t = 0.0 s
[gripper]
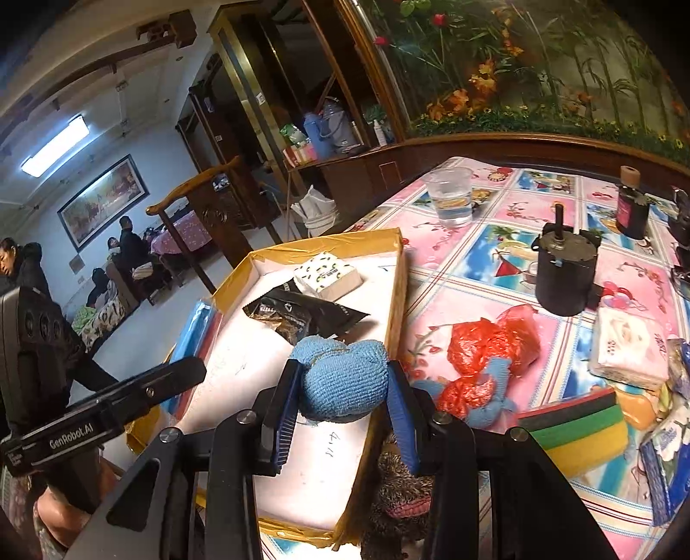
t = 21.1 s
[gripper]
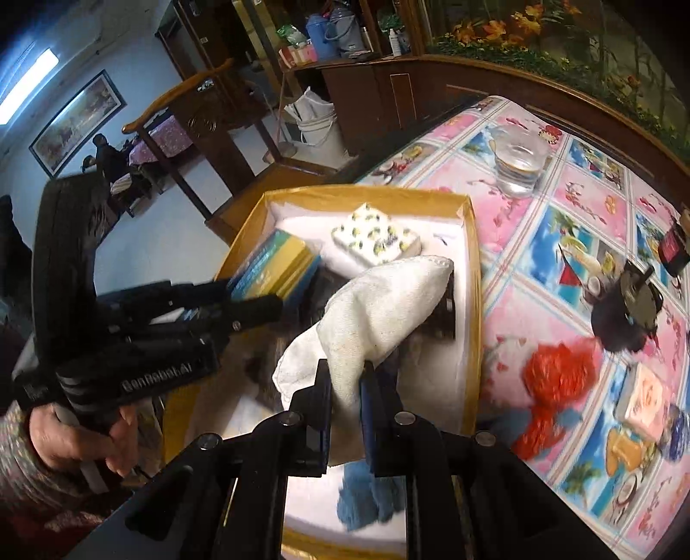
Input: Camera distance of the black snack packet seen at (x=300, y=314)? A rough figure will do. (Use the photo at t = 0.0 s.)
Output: Approx. 10 inches.
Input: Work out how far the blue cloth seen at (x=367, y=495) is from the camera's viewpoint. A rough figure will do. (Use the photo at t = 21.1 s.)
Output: Approx. 5 inches.
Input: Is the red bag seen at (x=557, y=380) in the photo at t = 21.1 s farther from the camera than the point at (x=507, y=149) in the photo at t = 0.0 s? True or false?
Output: False.
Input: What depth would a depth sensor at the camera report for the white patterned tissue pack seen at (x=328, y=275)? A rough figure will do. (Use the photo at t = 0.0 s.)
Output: Approx. 12 inches.
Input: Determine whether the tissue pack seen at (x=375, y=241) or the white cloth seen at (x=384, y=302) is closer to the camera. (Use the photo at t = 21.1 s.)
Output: The white cloth.
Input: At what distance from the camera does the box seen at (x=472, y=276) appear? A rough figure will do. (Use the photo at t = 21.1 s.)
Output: Approx. 8 inches.
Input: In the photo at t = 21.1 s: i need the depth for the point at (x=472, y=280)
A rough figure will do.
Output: Approx. 8 inches.
